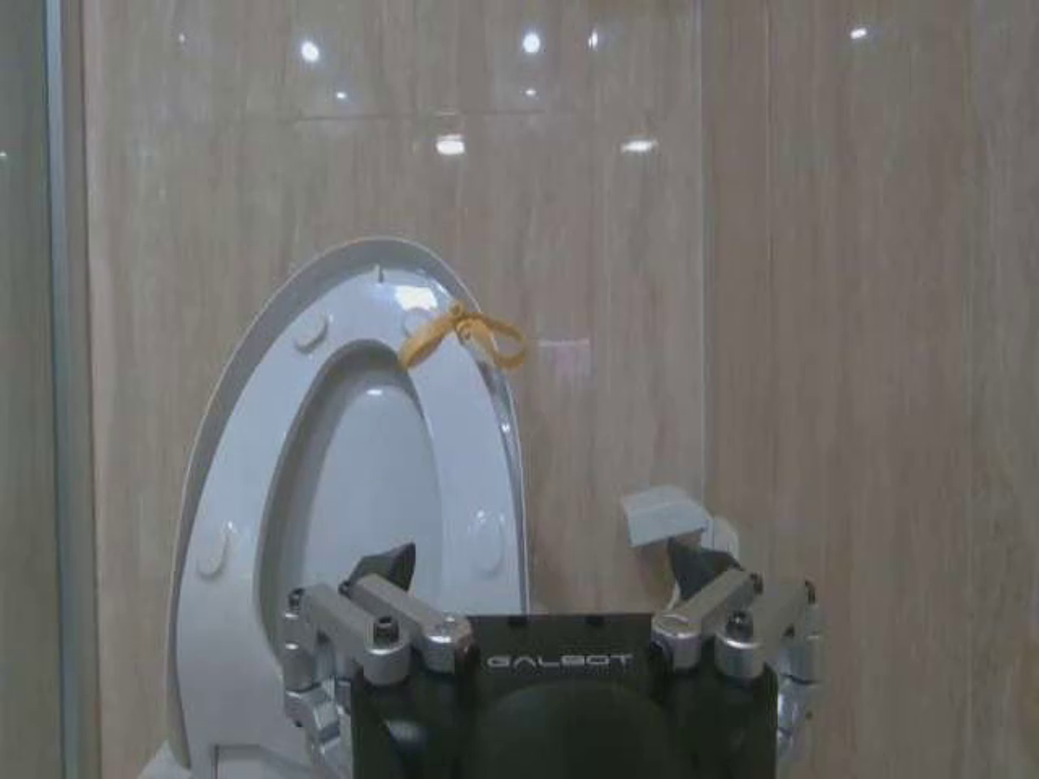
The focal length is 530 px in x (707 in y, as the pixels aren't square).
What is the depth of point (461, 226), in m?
0.909
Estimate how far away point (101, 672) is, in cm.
88.6
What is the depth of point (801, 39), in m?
0.564
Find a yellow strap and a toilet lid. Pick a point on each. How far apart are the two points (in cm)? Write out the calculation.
Yellow strap: pixel (471, 325), depth ≈ 61.1 cm
Toilet lid: pixel (336, 455), depth ≈ 64.3 cm
Gap across the image ≈ 20.5 cm
Depth gap = 64.3 - 61.1 = 3.2 cm
Straight-line distance = sqrt(gap across the image^2 + depth gap^2) = sqrt(20.5^2 + 3.2^2) = 20.7 cm
